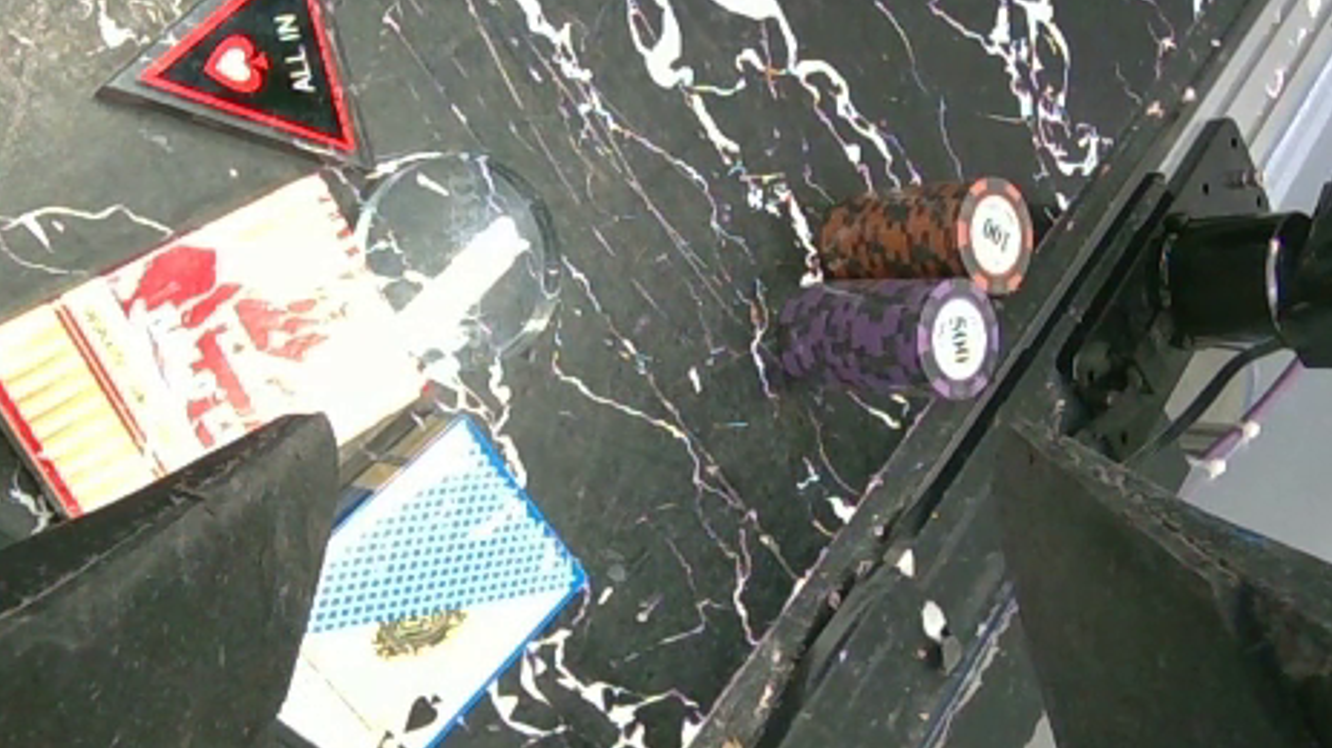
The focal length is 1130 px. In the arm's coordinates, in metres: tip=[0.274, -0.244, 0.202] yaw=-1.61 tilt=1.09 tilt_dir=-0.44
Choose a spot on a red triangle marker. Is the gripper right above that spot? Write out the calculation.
Red triangle marker: at (248, 61)
Going straight down, the gripper lands at: (242, 418)
Offset right in the image ~ -0.006 m
Offset up in the image ~ 0.093 m
Image right, in the arm's axes = (cos(yaw), sin(yaw)) = (cos(-1.61), sin(-1.61)) = (-0.039, -0.999)
Image up, in the arm's axes = (-sin(yaw), cos(yaw)) = (0.999, -0.039)
Move = offset right * image right + offset up * image up = -0.006 * (-0.039, -0.999) + 0.093 * (0.999, -0.039) = (0.093, 0.002) m
Target = tip + move = (0.274, -0.244) + (0.093, 0.002) = (0.367, -0.242) m
Length of the move = sqrt(0.093**2 + 0.002**2) = 0.093 m
Lined up (within 0.02 m)? 0.093 >= 0.02, so no
